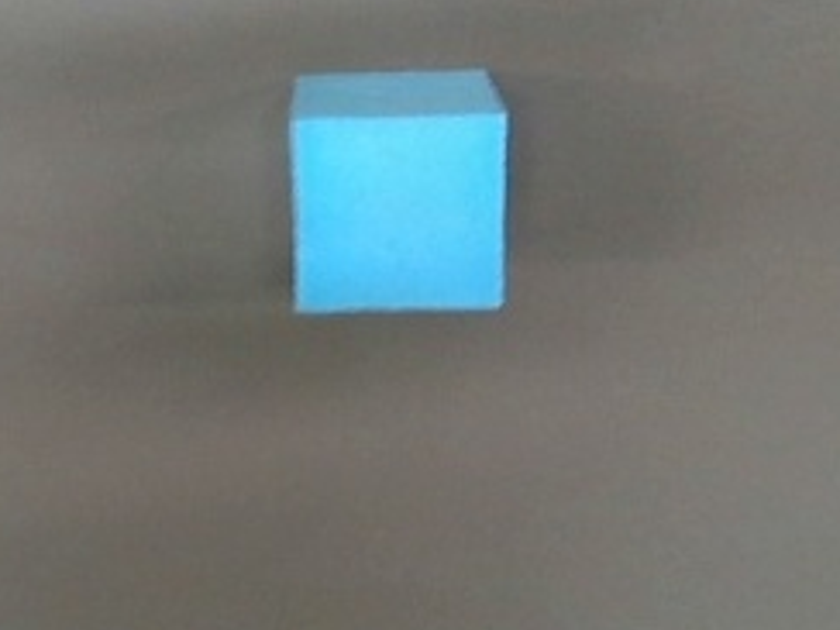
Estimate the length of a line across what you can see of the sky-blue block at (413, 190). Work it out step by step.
Physical span ~ 6.2 cm
Opposite edges: (295, 194), (505, 188)
Span in pixels = sqrt((505 - 295)**2 + (194 - 188)**2) = 210 px
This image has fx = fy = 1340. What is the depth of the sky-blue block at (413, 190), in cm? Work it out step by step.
Depth = focal length * physical span / span in pixels = 1340 * 6.2 / 210 = 39.6 cm
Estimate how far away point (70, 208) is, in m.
0.45
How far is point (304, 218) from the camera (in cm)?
39.6
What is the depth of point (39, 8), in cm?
43.0
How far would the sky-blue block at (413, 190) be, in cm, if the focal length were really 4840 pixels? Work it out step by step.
Depth = focal length * physical span / span in pixels = 4840 * 6.2 / 210 = 142.9 cm
